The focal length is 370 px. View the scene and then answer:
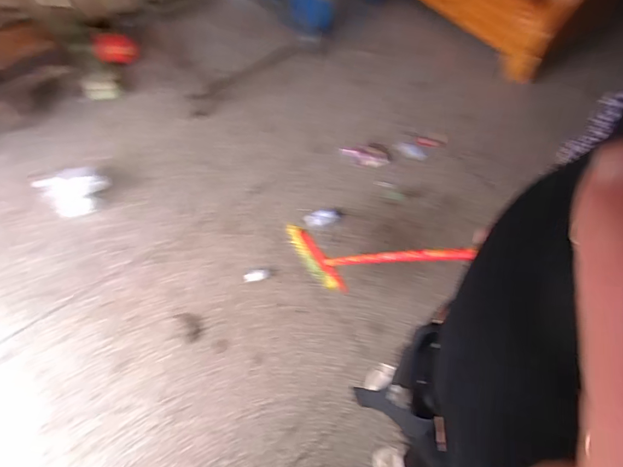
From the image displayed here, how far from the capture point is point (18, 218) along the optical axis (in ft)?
5.313

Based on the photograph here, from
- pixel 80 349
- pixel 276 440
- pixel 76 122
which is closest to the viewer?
pixel 276 440

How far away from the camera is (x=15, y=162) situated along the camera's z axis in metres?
1.835

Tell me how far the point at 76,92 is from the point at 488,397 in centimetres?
230.3

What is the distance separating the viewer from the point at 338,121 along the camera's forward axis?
6.080 ft

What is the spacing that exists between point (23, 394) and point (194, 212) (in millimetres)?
838

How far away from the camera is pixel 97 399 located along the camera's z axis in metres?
1.298

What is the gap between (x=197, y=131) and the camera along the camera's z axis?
188.0 cm

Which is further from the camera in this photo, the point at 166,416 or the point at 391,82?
the point at 391,82

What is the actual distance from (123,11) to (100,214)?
1295mm

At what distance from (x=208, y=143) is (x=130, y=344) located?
94.1cm

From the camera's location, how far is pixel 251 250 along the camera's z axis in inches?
59.64

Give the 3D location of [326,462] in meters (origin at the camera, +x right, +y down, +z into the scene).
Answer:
(0.051, 0.698, 1.159)

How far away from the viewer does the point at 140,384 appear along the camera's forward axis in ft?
4.299

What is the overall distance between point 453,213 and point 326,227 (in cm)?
55.3

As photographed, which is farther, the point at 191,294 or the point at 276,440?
the point at 191,294

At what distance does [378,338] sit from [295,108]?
1244 mm

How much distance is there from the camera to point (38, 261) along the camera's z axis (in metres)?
1.571

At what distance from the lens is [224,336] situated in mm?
1359

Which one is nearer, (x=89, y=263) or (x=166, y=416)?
(x=166, y=416)

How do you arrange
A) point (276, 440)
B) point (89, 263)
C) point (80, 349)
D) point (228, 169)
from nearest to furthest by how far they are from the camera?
point (276, 440)
point (80, 349)
point (89, 263)
point (228, 169)

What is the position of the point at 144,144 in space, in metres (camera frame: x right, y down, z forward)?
(-0.810, -0.440, 1.862)

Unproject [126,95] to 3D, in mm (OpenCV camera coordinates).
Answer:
(-949, -715, 1971)
